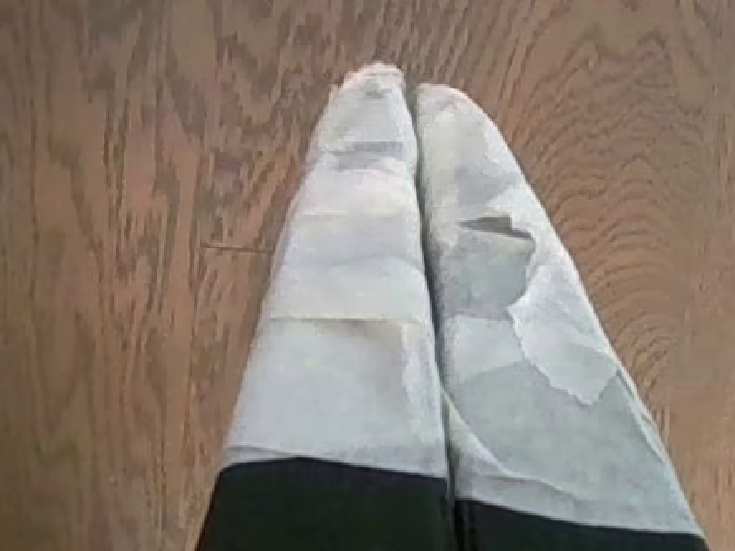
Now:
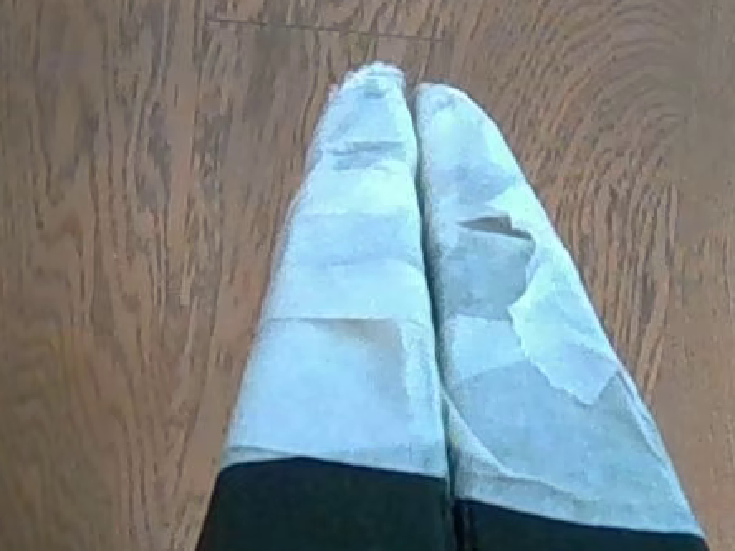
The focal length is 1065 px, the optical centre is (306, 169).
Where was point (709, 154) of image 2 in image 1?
[701, 376]
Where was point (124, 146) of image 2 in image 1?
[120, 372]
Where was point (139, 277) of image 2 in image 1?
[135, 500]
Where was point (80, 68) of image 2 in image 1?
[75, 295]
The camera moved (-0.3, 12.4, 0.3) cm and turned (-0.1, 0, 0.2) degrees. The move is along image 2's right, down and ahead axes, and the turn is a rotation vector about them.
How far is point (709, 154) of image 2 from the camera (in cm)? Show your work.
Match in image 1: (701, 376)
Lens distortion: small
Corrected for the turn = (701, 376) rotated by (0.1, 0, -0.2) degrees = (702, 373)
Parallax in y = 373 − 154 = 219 px
Pixels from centre = 373 − 169 = 204 px
Depth = (focal length × move down − pixels from centre × move ahead) ÷ parallax = (1065 × 12.4 − 204 × 0.3) ÷ 219 = (13206 − 61.2) ÷ 219 = 13144.8 ÷ 219 = 60.0 cm
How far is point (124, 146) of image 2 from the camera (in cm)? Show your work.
Match in image 1: (120, 372)
Lens distortion: small
Corrected for the turn = (120, 372) rotated by (0.1, 0, -0.2) degrees = (121, 371)
Parallax in y = 371 − 146 = 225 px
Pixels from centre = 371 − 169 = 202 px
Depth = (focal length × move down − pixels from centre × move ahead) ÷ parallax = (1065 × 12.4 − 202 × 0.3) ÷ 225 = (13206 − 60.6) ÷ 225 = 13145.4 ÷ 225 = 58.4 cm
